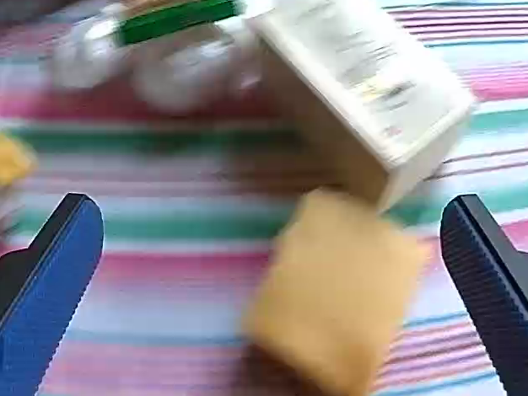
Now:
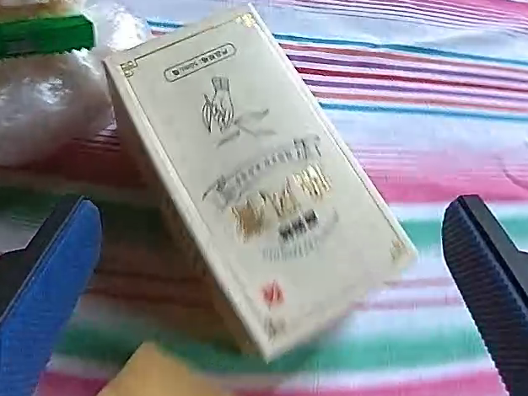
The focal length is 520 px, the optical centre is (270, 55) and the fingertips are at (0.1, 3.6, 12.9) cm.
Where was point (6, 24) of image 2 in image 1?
[179, 6]
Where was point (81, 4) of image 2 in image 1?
out of view
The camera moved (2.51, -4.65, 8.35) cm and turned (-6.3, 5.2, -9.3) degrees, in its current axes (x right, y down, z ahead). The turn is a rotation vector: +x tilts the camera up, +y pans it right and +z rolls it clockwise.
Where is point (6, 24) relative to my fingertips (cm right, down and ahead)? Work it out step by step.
Match in image 1: (179, 6)
Lens distortion: too large to triangulate
Depth by eye ≈ 14.6 cm
Right of the camera ≈ -8.2 cm
Down from the camera ≈ -1.0 cm
Offset = (right, down, depth) − fingertips = (-8.2, -1.0, 14.6) − (0.1, 3.6, 12.9) = (-8.3, -4.6, 1.7) cm
Between the fingers? no
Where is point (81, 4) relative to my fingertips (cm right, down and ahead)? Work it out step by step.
Match in image 1: out of view, so can't triangulate
Depth by eye ≈ 16.3 cm
Right of the camera ≈ -6.2 cm
Down from the camera ≈ -1.7 cm
Offset = (right, down, depth) − fingertips = (-6.2, -1.7, 16.3) − (0.1, 3.6, 12.9) = (-6.3, -5.3, 3.4) cm
Between the fingers? no
